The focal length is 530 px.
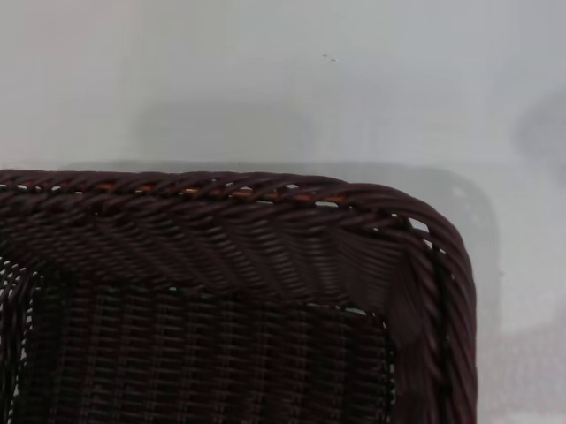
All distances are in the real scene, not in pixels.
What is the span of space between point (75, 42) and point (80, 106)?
52 millimetres

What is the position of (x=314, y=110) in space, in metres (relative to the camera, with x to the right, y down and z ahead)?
(0.017, -0.071, 0.368)

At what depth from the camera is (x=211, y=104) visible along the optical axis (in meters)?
0.386

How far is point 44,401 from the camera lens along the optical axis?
37.1 cm

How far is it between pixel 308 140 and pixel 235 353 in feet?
0.498

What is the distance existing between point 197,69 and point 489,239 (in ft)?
0.773

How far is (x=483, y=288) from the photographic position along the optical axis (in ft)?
1.128

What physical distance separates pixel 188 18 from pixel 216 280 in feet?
0.658

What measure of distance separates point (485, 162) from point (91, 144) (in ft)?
0.946

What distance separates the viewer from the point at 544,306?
0.338 m

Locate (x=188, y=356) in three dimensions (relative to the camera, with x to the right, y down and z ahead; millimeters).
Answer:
(-67, 96, 359)

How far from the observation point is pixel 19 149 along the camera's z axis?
437mm

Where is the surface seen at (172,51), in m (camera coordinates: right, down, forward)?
(-0.087, -0.122, 0.404)

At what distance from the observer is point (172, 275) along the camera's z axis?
13.94 inches

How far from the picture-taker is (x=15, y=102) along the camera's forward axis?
0.438 metres

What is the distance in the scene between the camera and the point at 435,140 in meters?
0.351

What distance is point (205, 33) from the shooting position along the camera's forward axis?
0.399 metres

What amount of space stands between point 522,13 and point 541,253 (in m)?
0.154
